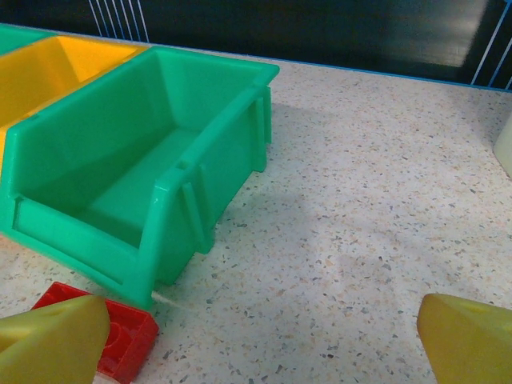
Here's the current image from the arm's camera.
Query: After a left-right mirror of this image, would the part of the yellow bin near (42, 72) sit in the left or right half?
Options: left | right
Result: right
Query: Sweeping your eyes across from the left edge, would the yellow bin near (42, 72) be seen before or after the midpoint?
Options: before | after
Result: before
Query: If the camera pans steadily, which direction, right or left, makes the red lego near (134, 330) drop out of view soonest?
Options: left | right
Result: right
Query: From the camera's view, is it false that the red lego near (134, 330) is to the left of the gripper?
Options: yes | no
Result: no
